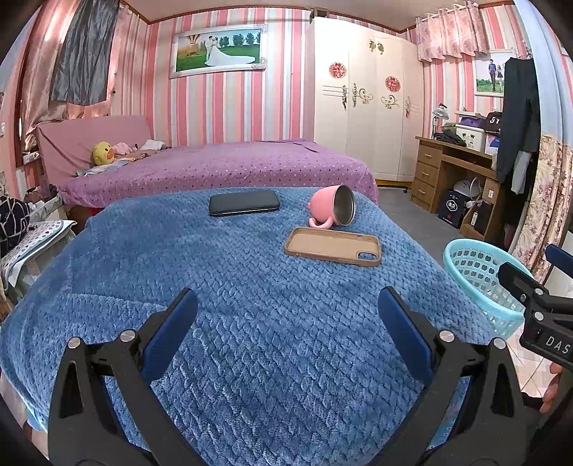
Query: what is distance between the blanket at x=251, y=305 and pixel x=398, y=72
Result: 311.4 cm.
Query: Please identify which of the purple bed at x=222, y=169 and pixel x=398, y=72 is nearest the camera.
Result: The purple bed at x=222, y=169.
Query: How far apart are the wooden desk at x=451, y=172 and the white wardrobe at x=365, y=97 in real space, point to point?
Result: 130.7 cm.
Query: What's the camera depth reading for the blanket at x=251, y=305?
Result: 23.5 cm.
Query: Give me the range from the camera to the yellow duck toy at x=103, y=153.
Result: 133.8 cm.
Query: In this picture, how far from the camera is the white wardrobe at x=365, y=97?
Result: 216.8 cm.
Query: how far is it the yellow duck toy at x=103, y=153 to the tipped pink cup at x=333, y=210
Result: 201.2 cm.
